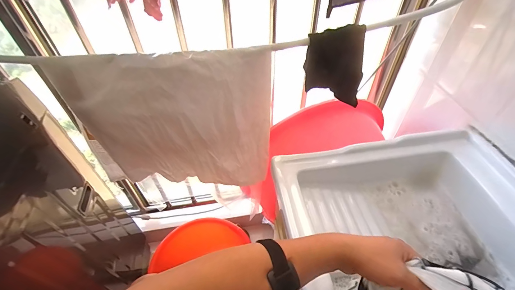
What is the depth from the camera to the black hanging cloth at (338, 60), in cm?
60.0
